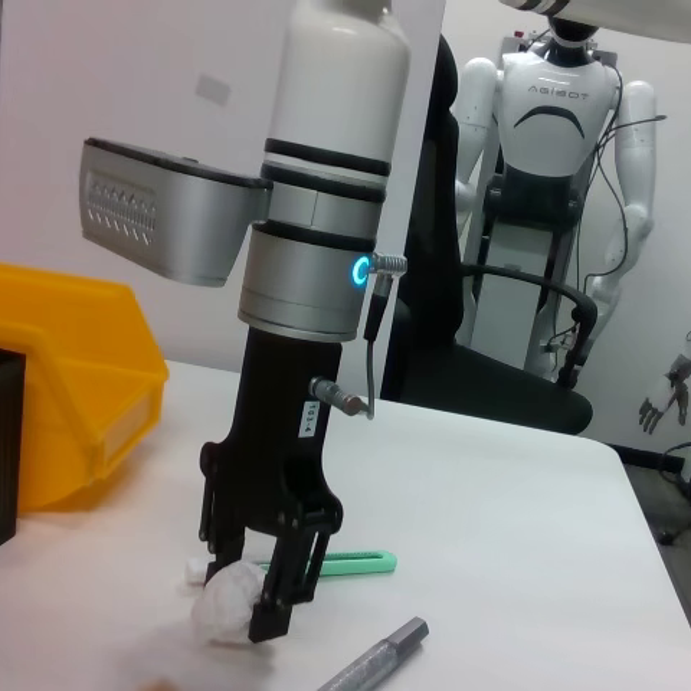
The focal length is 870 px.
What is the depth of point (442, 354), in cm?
205.3
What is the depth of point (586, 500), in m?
0.681
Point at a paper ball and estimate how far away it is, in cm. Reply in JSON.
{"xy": [228, 609], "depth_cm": 42.2}
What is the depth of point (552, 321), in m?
2.689
